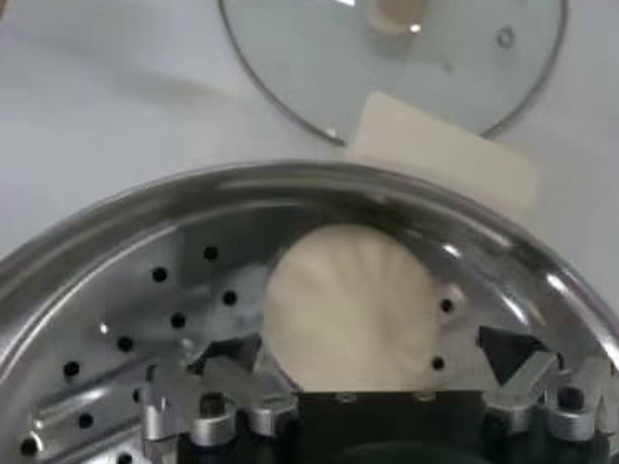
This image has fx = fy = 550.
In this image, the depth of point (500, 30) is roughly 0.42m.
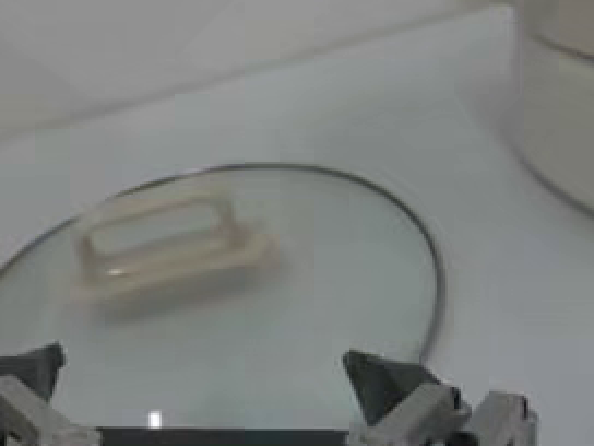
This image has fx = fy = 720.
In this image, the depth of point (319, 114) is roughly 0.56m.
